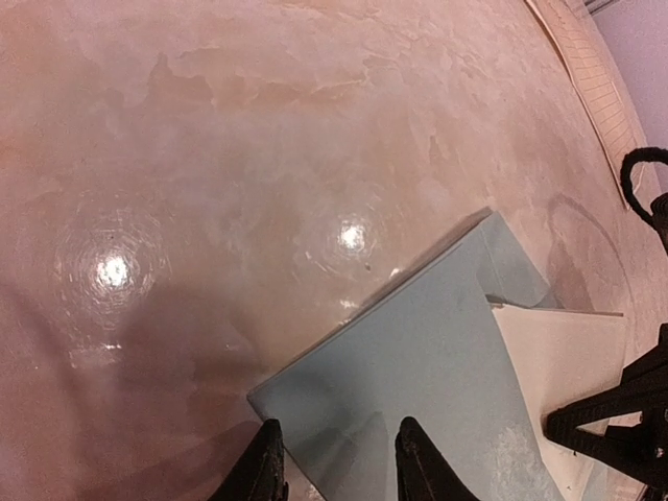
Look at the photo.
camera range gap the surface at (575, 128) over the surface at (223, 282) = 142 millimeters.
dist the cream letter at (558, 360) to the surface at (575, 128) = 195 millimeters.
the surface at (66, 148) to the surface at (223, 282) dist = 60 millimeters.
